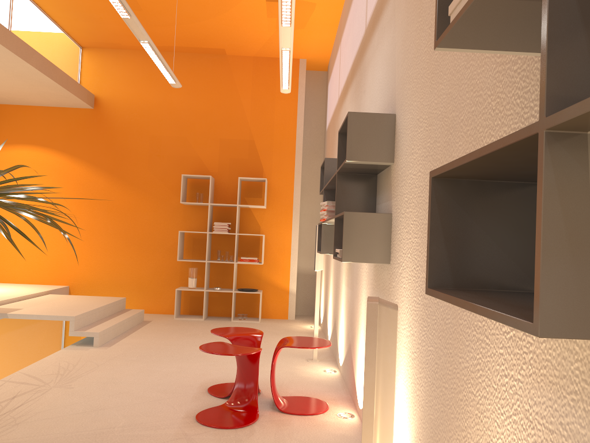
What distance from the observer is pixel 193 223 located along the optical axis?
24.5 feet

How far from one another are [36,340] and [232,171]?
3432 millimetres

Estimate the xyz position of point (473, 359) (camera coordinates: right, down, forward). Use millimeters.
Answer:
(513, 394, 1466)

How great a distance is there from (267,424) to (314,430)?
0.99 feet

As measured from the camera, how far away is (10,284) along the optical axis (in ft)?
24.0

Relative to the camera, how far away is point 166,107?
7.52m

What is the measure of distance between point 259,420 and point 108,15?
537cm

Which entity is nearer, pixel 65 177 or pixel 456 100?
pixel 456 100

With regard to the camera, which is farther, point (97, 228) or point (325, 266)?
point (97, 228)

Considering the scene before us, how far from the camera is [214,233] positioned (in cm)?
707

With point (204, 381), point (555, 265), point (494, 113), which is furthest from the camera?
point (204, 381)

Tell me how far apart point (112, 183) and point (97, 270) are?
128 centimetres

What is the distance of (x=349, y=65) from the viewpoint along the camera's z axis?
496cm

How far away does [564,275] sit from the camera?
61 centimetres

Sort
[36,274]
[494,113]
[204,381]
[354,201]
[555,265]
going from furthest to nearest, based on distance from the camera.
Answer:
1. [36,274]
2. [204,381]
3. [354,201]
4. [494,113]
5. [555,265]

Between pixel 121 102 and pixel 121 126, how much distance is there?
0.35 meters

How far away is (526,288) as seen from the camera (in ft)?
3.56

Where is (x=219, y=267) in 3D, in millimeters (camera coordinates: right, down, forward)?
(-1105, 668, 7455)

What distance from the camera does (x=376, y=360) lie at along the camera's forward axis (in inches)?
51.6

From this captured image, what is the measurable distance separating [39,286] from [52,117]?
2.44 metres

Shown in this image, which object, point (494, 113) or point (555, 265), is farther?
point (494, 113)

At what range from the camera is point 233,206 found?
7242mm

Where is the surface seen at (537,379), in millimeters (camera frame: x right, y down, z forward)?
(523, 341, 1103)
